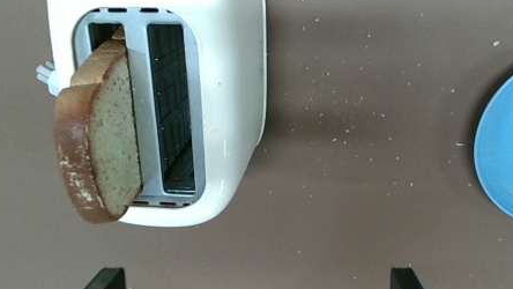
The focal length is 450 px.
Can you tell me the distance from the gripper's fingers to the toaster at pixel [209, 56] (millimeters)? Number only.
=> 172
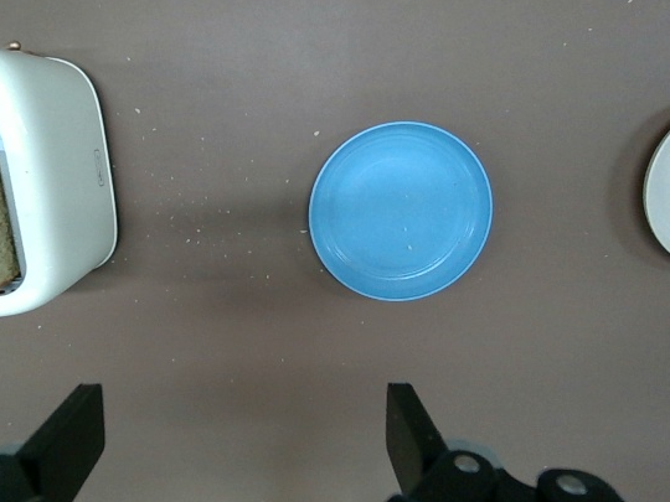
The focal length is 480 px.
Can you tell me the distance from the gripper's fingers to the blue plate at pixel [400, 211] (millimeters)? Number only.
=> 407
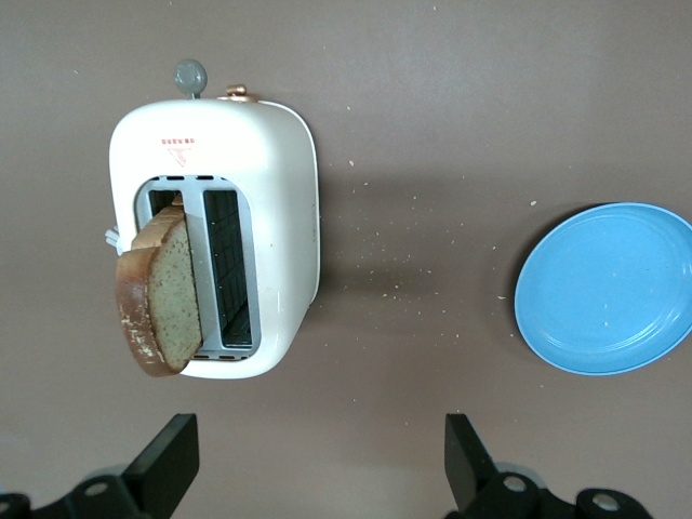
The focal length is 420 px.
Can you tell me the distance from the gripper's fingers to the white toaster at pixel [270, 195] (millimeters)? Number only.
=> 181
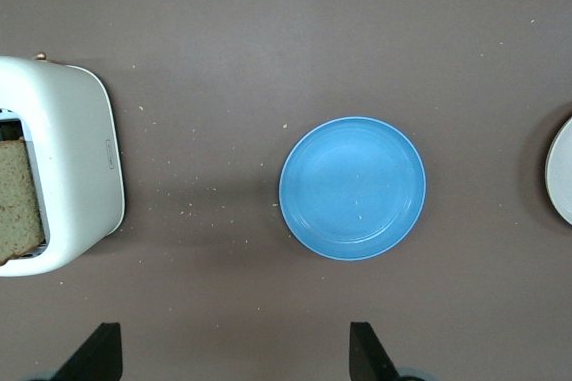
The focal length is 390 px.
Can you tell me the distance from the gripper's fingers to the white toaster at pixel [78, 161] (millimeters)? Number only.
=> 319
